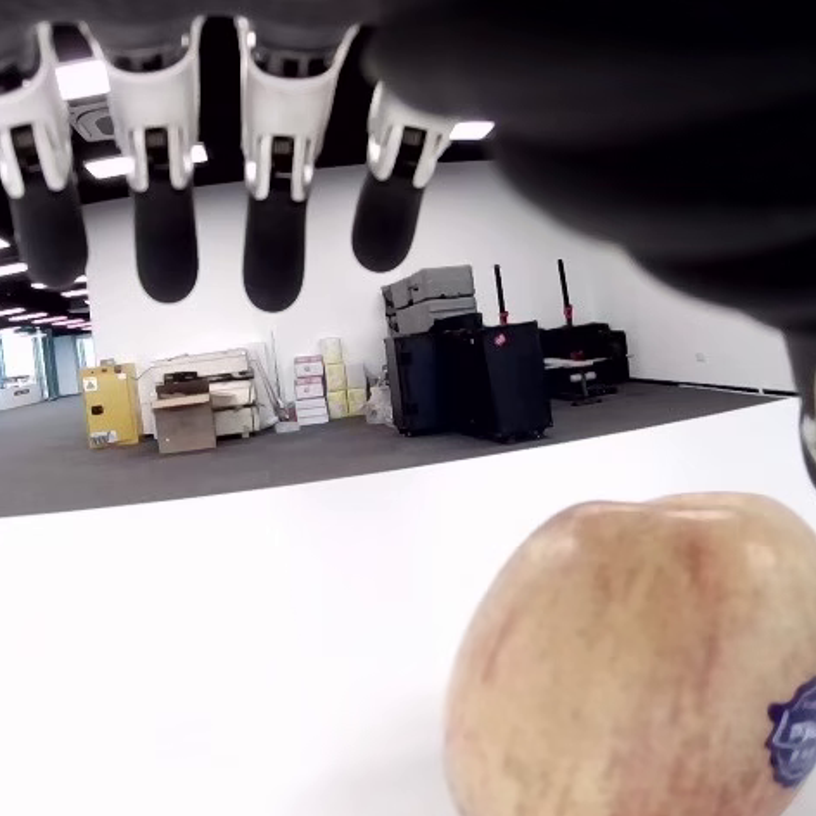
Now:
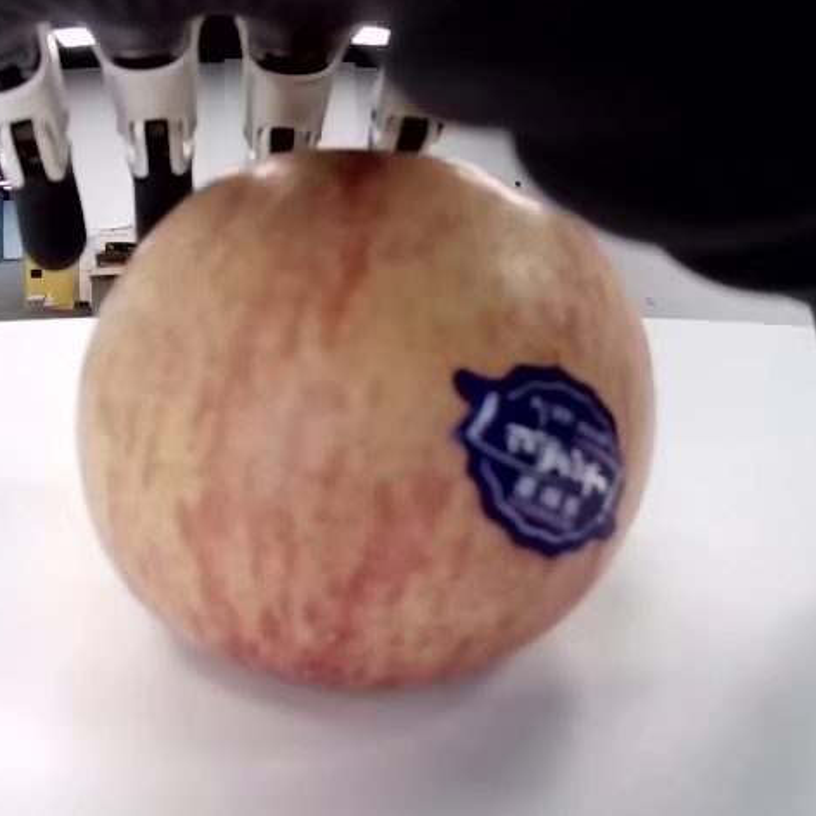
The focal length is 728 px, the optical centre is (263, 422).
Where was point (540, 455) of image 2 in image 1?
[803, 734]
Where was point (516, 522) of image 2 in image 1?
[788, 777]
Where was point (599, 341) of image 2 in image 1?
out of view
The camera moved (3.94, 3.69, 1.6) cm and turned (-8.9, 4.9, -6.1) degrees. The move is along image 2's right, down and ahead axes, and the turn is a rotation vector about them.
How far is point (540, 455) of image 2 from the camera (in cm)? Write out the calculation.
Same point in image 1: (803, 734)
Lens distortion: too large to triangulate
Estimated depth ≈ 6.4 cm
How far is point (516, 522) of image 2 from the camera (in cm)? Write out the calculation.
Same point in image 1: (788, 777)
Lens distortion: too large to triangulate
Estimated depth ≈ 6.4 cm
